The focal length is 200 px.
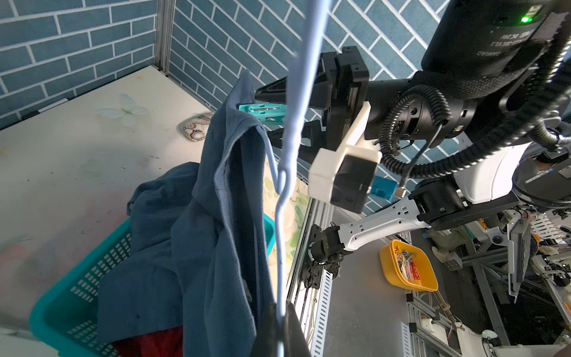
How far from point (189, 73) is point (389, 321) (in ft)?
3.542

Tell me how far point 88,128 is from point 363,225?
0.710 meters

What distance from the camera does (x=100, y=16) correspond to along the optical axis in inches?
18.30

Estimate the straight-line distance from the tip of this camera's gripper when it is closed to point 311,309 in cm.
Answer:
54.4

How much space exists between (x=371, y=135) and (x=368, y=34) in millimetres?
474

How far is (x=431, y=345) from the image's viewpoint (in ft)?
2.424

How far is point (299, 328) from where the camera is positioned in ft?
0.247

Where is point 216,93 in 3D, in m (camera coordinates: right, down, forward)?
(-0.227, -0.331, 0.726)

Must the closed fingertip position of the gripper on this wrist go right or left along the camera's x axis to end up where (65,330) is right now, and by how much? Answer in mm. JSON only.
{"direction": "left", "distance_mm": 283}

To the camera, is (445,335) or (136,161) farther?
(445,335)

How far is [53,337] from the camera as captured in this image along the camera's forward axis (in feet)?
0.807

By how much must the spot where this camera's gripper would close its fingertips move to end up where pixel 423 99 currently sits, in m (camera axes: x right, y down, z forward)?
(0.109, -0.116, 0.057)

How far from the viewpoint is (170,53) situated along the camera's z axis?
674 millimetres

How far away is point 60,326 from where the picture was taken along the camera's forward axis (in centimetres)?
26.2

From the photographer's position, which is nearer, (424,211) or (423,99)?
(423,99)

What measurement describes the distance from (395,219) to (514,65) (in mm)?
356

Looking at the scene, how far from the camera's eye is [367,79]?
156 mm

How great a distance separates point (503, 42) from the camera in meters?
0.128

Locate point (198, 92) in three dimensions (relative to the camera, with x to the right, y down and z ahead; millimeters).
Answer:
(-301, -342, 743)

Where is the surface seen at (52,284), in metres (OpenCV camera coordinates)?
(-0.383, 0.146, 0.335)

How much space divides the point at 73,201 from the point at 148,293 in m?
0.270

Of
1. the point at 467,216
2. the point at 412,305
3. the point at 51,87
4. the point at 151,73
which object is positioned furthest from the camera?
the point at 412,305

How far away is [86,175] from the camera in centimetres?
43.3

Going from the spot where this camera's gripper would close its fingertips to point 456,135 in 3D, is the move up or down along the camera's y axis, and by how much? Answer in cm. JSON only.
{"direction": "up", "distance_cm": 9.8}

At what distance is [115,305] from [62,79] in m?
0.509

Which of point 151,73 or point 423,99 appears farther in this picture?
point 151,73

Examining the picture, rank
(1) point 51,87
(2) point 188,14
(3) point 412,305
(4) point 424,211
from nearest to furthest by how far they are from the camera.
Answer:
(4) point 424,211
(1) point 51,87
(2) point 188,14
(3) point 412,305
